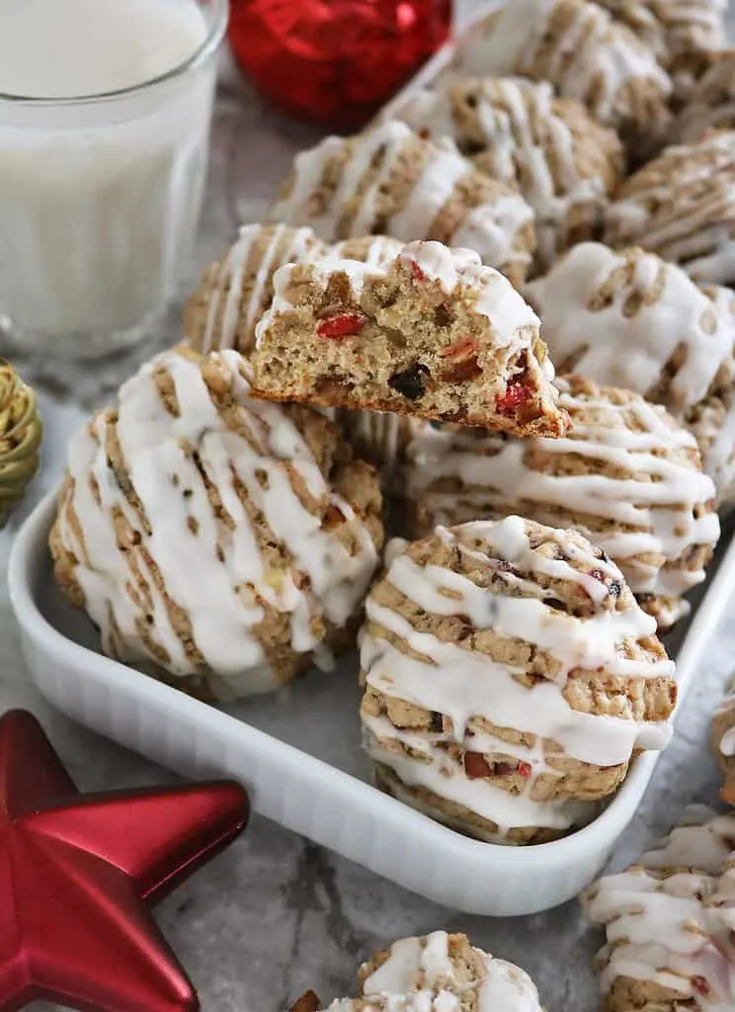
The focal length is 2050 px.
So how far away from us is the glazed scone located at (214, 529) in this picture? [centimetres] Maybe 41.0 centimetres.
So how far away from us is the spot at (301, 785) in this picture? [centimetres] Maybe 41.4 centimetres.
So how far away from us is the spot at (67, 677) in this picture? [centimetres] Maybe 42.9 centimetres.
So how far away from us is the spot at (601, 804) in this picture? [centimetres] Maybe 41.5 centimetres.
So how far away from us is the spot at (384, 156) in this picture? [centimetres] Maybe 47.5 centimetres.
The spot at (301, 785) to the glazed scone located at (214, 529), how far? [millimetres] It comes to 55 millimetres.
